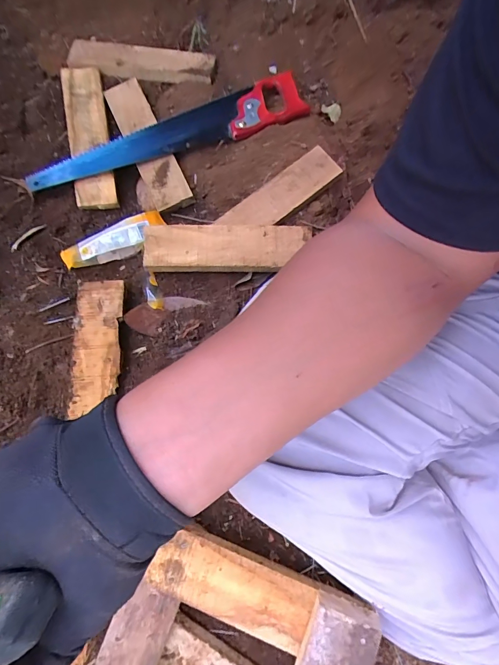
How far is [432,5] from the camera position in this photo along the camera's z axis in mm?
597

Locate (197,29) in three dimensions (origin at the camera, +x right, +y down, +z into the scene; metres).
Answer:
(-0.093, -0.546, 0.663)

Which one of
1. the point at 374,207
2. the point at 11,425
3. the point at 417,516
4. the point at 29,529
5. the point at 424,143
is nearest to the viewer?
the point at 29,529

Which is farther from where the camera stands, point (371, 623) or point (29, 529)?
point (371, 623)

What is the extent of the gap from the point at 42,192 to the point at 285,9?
1.705 ft

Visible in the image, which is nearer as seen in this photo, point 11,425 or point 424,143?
point 424,143

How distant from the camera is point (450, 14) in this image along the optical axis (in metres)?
0.595

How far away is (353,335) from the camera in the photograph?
219mm

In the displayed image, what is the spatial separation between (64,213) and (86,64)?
29.0 centimetres

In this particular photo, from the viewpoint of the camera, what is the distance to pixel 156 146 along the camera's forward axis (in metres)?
0.599

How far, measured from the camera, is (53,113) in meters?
0.648

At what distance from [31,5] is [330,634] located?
42.82 inches

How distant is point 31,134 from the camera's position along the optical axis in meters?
0.651

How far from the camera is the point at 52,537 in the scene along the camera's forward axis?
15.1cm

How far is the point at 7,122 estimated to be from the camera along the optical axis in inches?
25.30

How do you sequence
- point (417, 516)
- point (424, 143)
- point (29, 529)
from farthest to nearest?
1. point (417, 516)
2. point (424, 143)
3. point (29, 529)

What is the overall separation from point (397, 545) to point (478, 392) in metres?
0.140

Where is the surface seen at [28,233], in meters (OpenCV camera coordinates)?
(-0.342, -0.154, 0.571)

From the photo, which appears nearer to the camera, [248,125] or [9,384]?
[9,384]

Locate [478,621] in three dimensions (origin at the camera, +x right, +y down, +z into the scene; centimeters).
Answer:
(20.2, 25.5, 32.5)

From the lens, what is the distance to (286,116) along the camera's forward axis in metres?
0.605

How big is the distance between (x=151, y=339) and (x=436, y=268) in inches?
15.14

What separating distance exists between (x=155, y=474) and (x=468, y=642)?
0.359 m
